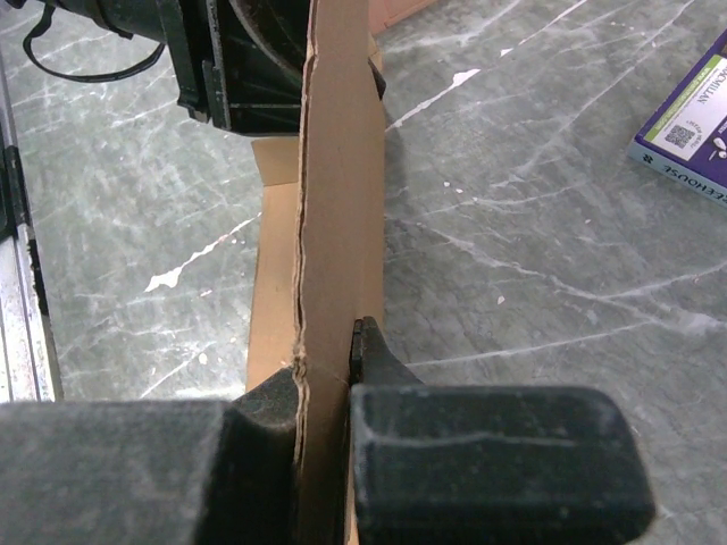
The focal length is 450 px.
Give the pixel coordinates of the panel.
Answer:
(342,172)

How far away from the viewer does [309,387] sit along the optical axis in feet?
0.285

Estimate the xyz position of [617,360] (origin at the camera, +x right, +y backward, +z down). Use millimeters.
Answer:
(143, -259, 53)

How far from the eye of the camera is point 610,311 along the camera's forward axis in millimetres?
267

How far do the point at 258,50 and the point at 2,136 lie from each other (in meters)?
0.477

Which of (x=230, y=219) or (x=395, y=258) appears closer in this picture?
(x=395, y=258)

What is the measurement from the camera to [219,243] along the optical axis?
370 millimetres

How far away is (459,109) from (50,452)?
1.128 ft

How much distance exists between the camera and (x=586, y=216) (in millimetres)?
287

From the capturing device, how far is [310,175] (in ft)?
0.344

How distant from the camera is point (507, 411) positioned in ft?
0.137

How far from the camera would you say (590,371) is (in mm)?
261

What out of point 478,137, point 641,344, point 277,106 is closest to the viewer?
point 277,106

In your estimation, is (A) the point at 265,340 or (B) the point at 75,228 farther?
(B) the point at 75,228

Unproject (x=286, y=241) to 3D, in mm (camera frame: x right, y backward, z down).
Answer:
(-66, -347, -22)

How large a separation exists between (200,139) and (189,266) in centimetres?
12.4

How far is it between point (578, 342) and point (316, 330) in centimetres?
22.1

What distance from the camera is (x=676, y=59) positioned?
0.299 meters
